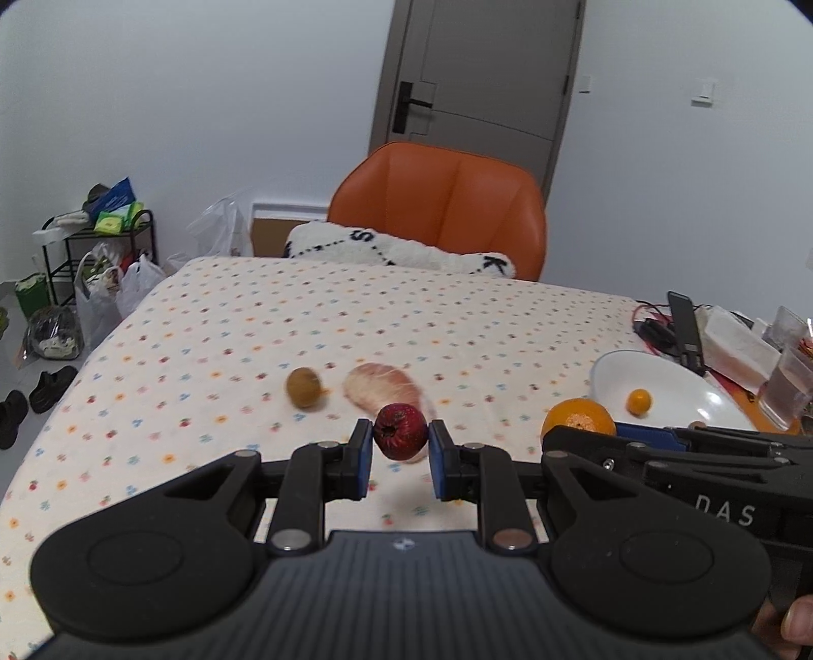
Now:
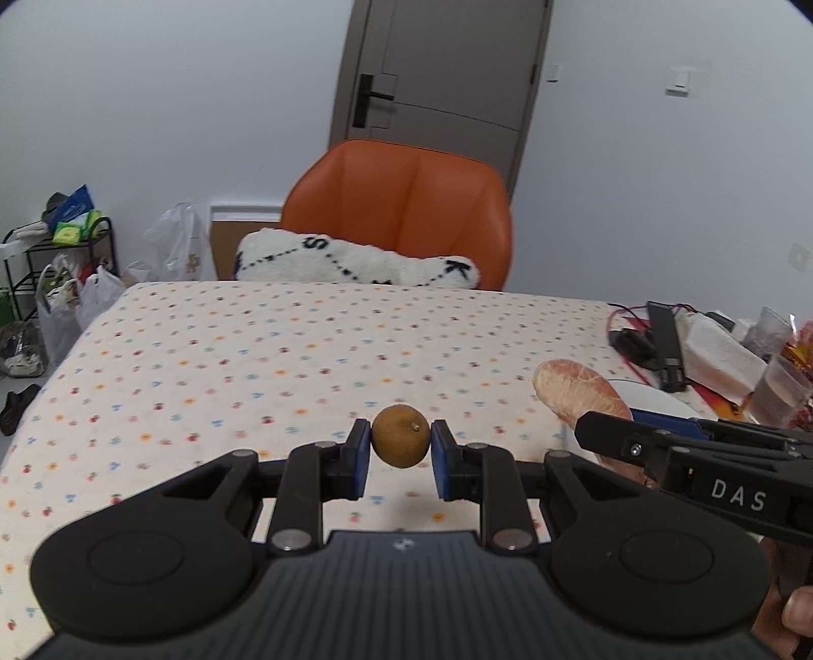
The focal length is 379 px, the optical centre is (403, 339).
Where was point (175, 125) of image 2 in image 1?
[219, 124]
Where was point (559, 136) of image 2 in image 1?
[591, 146]
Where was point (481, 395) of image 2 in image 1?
[519, 359]
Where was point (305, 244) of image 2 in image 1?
[352, 236]
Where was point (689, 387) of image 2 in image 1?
[707, 373]
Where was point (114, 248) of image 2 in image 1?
[155, 240]
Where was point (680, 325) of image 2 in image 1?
[699, 317]
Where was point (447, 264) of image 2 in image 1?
[485, 260]
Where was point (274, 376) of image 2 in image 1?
[335, 333]
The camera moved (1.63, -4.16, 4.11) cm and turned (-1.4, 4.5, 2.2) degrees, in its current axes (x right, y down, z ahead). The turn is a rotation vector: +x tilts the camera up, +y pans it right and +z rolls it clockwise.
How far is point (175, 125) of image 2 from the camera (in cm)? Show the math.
In image 1: (219, 124)
Lens distortion: too large to triangulate
Depth ≈ 117.0 cm
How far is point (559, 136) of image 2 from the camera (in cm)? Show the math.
In image 1: (591, 146)
Lens distortion: too large to triangulate
Depth ≈ 131.8 cm
